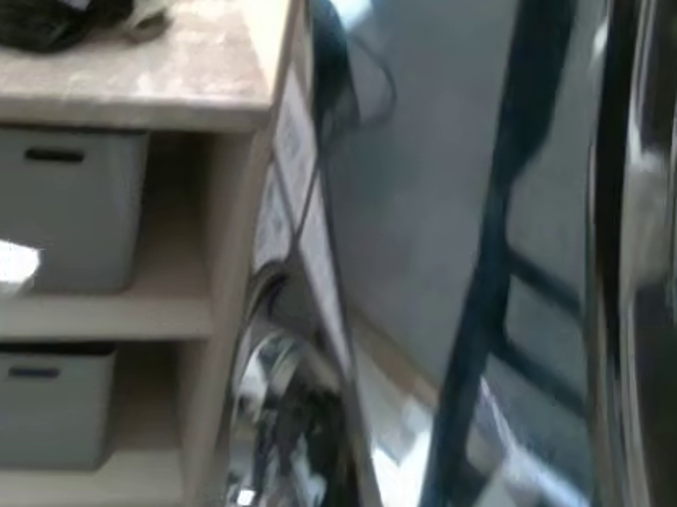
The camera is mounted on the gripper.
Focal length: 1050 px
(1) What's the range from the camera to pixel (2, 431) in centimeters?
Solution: 170 cm
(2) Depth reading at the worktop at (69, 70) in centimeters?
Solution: 126 cm
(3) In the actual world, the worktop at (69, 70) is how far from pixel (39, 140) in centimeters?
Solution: 15 cm
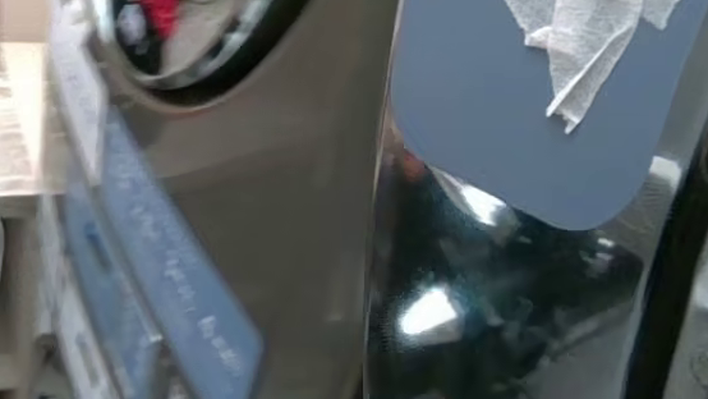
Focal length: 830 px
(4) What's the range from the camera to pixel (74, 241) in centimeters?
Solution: 81 cm
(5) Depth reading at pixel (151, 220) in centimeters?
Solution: 61 cm
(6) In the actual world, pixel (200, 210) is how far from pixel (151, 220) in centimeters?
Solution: 9 cm
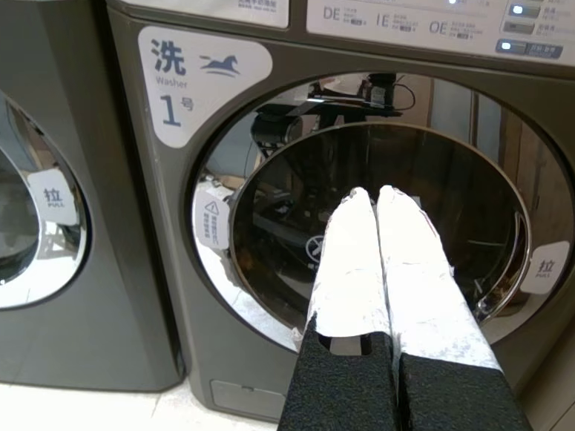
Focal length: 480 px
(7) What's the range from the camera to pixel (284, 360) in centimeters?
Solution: 89 cm
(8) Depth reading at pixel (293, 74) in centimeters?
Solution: 53 cm
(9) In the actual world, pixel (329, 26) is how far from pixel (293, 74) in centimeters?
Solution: 7 cm
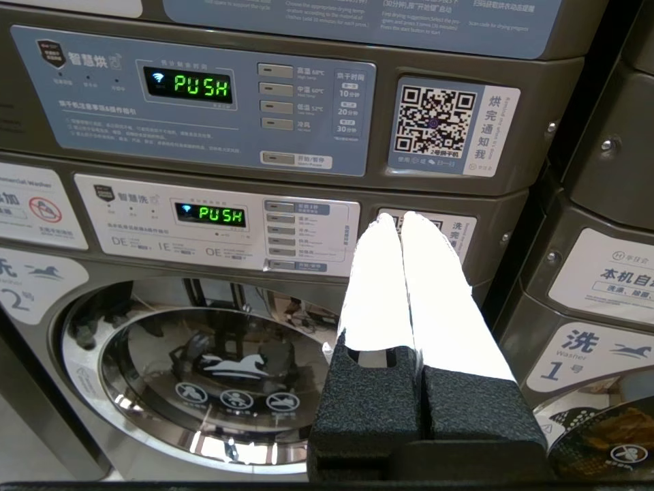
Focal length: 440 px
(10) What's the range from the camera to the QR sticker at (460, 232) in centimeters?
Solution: 46 cm
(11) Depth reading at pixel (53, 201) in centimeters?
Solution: 48 cm
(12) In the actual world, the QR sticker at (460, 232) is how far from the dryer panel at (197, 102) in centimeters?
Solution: 28 cm
